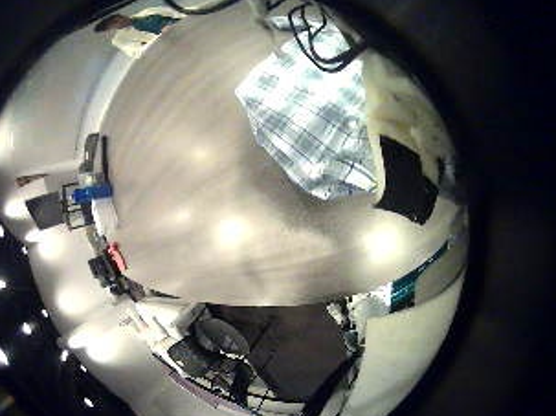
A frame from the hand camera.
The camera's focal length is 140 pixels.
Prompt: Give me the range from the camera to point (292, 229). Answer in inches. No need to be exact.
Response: The depth is 10 in.

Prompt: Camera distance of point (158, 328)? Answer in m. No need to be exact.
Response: Roughly 0.95 m from the viewpoint.

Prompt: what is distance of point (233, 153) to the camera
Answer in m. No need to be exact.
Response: About 0.24 m from the camera.

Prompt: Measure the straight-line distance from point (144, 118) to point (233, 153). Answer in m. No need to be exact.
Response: It comes to 0.39 m.

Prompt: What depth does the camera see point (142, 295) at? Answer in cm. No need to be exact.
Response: Its depth is about 164 cm.

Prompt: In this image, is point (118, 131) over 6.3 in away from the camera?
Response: yes

